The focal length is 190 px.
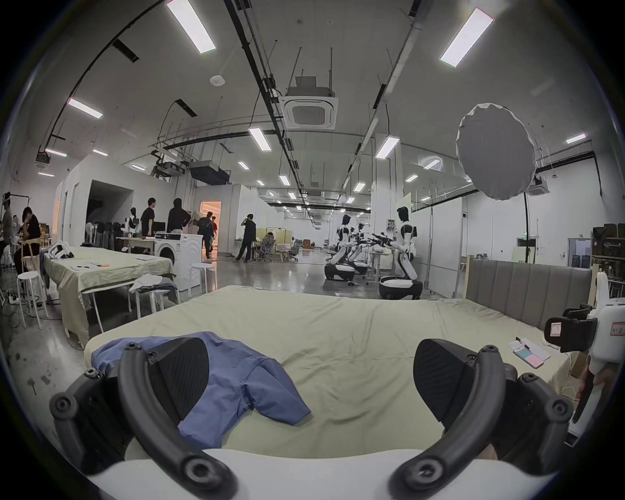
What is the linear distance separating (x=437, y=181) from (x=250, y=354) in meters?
10.162

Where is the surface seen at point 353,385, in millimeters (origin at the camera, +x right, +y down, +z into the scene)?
(106, 353, 393)

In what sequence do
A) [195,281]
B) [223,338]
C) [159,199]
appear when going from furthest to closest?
1. [159,199]
2. [195,281]
3. [223,338]

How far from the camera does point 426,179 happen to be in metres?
7.551

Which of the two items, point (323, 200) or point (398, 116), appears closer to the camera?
point (398, 116)

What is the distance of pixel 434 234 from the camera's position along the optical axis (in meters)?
3.272

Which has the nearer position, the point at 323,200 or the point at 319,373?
the point at 319,373

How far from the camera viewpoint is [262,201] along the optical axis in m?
8.594

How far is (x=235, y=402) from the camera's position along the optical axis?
11.01 inches

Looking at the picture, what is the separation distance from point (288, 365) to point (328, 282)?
372.2 centimetres

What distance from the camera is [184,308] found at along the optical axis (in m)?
0.760

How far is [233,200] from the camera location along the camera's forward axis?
7295 mm

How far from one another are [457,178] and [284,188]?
863.4 cm

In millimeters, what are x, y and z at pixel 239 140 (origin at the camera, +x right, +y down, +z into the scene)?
(-3158, -4724, 6631)

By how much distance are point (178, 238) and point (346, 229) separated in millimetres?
3449

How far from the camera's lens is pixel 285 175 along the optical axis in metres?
7.898

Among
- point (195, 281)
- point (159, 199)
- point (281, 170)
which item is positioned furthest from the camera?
point (281, 170)

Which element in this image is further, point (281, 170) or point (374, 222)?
point (281, 170)

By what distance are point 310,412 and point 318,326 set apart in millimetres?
484

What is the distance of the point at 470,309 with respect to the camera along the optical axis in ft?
3.075

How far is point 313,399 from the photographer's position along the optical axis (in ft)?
1.109

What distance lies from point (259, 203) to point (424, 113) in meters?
7.792

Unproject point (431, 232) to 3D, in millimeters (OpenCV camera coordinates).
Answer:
(2523, -386, 3391)
